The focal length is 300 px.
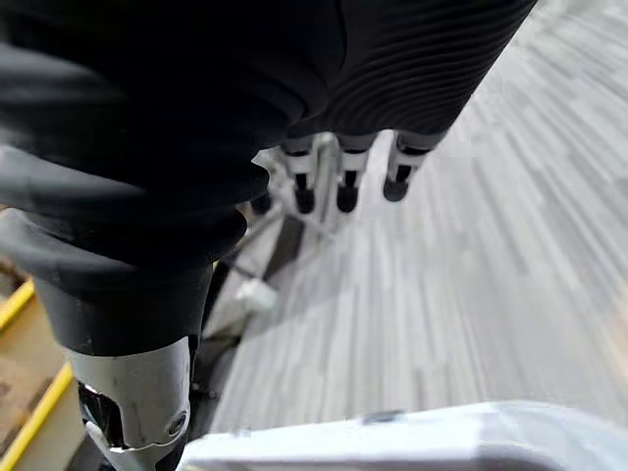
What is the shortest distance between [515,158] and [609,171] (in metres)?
0.259

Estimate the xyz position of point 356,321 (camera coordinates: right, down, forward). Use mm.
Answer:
(175, 256, 1049)

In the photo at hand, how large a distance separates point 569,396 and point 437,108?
69.2cm

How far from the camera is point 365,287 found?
43.98 inches

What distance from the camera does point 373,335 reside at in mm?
957

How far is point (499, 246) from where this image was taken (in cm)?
79.7

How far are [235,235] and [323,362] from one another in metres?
1.068

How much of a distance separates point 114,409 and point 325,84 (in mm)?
100

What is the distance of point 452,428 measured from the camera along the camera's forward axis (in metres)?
0.146

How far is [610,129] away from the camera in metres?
0.742

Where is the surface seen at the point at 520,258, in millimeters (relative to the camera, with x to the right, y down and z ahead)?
(528, 23, 736)

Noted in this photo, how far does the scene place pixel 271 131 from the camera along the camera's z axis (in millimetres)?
66

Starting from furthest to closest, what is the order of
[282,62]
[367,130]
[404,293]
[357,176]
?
[404,293]
[357,176]
[367,130]
[282,62]

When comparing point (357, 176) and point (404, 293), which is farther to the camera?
point (404, 293)

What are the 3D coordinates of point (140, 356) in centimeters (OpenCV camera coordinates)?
(-4.3, 2.8, 7.7)

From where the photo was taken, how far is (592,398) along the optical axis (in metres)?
0.502

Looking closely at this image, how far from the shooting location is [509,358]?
63.5 centimetres

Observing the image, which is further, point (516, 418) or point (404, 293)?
point (404, 293)

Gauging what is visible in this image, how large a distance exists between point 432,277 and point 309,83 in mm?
938

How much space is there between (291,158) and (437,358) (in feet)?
2.541

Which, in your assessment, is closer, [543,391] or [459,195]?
[543,391]

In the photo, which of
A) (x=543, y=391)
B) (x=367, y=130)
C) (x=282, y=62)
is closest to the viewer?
(x=282, y=62)

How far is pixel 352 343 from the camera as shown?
3.302 ft
